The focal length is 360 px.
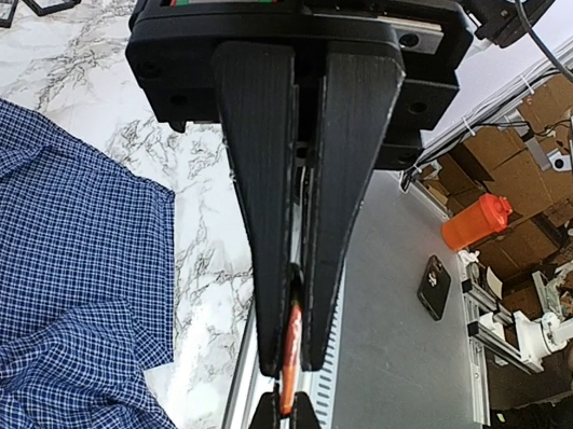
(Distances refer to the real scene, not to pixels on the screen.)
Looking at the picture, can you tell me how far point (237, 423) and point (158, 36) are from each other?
13.09 inches

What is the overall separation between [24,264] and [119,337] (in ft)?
0.358

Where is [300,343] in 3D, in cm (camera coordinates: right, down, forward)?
(0.3, 3.0, 8.2)

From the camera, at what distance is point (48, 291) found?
257 millimetres

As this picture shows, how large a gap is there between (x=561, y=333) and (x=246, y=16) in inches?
41.13

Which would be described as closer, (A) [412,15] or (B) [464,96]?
(A) [412,15]

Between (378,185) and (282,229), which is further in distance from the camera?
(378,185)

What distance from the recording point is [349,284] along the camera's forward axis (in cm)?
50.8

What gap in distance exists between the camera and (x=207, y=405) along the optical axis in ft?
0.979

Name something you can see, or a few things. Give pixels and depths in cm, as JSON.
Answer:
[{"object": "brooch", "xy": [289, 383], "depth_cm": 7.7}]

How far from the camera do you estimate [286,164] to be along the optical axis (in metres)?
0.078

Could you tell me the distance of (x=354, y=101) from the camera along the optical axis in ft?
0.258

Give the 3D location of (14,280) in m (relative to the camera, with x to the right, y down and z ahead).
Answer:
(-0.225, 0.055, 0.240)

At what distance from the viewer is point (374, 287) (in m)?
0.542

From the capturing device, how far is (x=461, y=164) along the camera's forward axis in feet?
6.883

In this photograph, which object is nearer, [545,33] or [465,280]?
[545,33]

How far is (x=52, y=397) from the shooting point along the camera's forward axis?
0.661ft

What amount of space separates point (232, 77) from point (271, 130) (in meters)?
0.016
